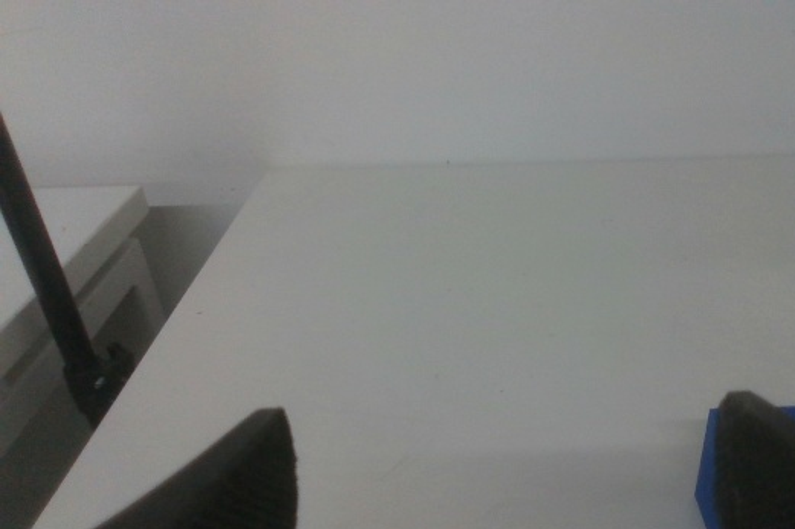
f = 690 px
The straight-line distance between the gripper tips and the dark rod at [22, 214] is 395 millimetres.
